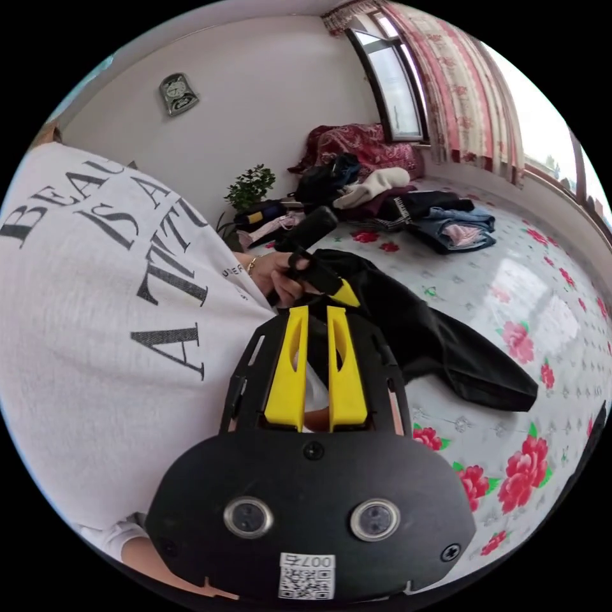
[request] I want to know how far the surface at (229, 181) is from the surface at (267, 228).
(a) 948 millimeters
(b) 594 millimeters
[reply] a
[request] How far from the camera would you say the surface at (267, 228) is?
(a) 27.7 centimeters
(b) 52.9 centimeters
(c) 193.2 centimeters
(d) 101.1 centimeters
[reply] d
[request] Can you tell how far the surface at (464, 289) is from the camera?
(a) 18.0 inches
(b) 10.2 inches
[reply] a
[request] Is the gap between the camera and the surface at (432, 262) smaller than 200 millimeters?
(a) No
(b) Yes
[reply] a
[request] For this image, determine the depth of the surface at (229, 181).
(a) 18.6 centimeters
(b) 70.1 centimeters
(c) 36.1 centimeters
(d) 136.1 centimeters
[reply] d
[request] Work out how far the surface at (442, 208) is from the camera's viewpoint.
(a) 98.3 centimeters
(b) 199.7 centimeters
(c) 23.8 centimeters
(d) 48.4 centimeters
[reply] d
